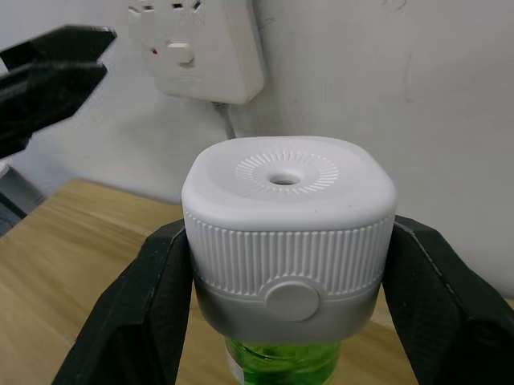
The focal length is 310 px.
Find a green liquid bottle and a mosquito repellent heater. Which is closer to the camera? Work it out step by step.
Green liquid bottle: at (282, 361), depth: about 8.7 cm
Mosquito repellent heater: at (288, 241), depth: about 6.7 cm
Compare the depths: 6.7 < 8.7
Answer: mosquito repellent heater
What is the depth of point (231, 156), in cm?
10.0
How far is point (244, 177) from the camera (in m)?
0.085
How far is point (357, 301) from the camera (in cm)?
7.7
